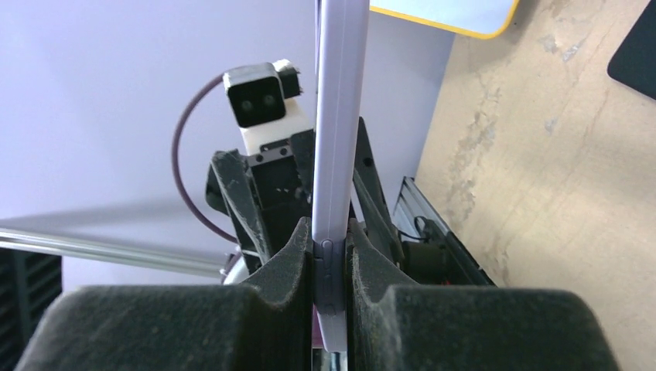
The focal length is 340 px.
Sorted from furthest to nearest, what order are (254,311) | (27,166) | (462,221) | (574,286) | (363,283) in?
(27,166) > (462,221) > (574,286) > (363,283) > (254,311)

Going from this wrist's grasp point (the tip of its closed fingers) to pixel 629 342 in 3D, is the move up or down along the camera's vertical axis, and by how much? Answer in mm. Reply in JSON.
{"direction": "down", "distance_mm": 86}

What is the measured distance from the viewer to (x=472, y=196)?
45.7 centimetres

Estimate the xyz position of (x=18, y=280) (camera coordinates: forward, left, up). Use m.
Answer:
(2.250, 2.141, -0.604)

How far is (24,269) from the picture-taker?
229.0 cm

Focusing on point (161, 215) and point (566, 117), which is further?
point (161, 215)

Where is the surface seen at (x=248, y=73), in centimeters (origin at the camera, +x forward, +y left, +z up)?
(25.6, 6.5, 9.0)

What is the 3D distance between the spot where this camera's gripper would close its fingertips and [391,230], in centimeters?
7.3

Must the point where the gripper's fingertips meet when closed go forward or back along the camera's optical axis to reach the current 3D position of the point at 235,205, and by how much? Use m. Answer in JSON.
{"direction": "forward", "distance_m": 0.088}

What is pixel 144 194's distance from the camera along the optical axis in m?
0.740

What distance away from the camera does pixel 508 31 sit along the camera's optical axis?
430 millimetres

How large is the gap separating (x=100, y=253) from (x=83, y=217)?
91mm

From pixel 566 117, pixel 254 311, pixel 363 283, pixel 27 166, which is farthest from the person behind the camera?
pixel 27 166

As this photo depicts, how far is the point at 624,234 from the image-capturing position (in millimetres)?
236

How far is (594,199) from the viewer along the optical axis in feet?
0.869

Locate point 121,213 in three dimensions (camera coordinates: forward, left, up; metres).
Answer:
(0.756, 0.484, -0.051)

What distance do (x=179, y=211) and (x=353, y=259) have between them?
750 millimetres

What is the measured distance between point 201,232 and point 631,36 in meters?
0.779

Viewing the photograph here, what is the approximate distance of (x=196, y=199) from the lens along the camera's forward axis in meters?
0.750

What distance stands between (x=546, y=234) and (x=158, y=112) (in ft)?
2.273

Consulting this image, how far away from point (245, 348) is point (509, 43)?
0.494m

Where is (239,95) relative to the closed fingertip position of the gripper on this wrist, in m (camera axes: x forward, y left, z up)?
(0.109, 0.072, 0.089)

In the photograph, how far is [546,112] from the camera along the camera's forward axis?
0.336 metres

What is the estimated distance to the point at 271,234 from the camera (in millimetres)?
267

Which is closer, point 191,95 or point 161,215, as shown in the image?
point 191,95

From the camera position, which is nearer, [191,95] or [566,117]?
[566,117]

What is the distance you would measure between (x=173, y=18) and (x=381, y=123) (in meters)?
0.440
